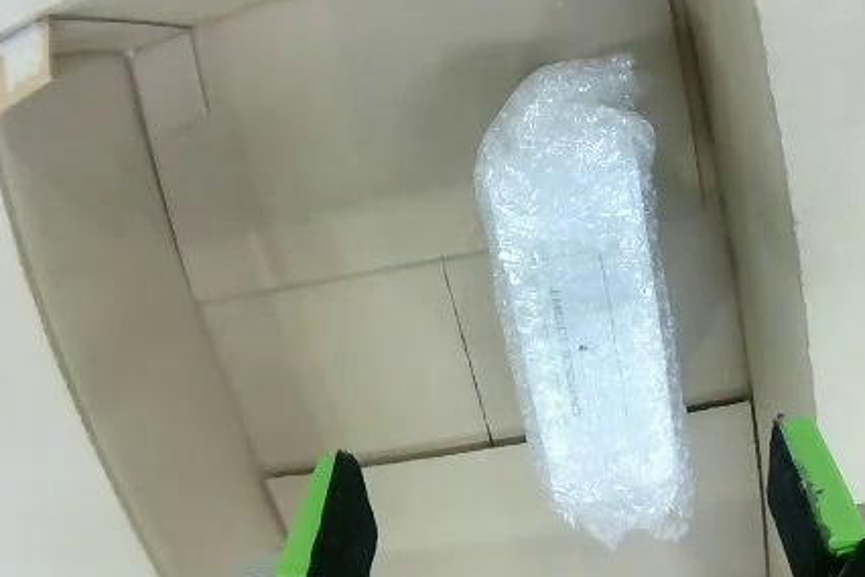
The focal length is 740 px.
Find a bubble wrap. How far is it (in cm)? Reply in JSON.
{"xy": [565, 157], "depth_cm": 21.8}
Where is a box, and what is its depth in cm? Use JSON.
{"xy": [244, 96], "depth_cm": 30.3}
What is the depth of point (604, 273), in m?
0.23
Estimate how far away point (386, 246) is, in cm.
31.7
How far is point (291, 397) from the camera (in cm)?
34.0
